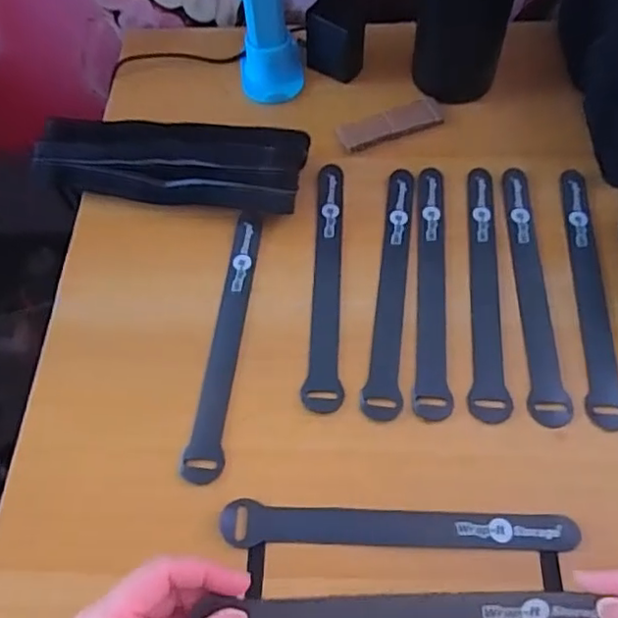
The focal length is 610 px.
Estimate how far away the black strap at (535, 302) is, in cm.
41.1
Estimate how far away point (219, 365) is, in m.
0.405
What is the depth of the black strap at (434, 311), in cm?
41.7
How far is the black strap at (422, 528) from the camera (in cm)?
34.6
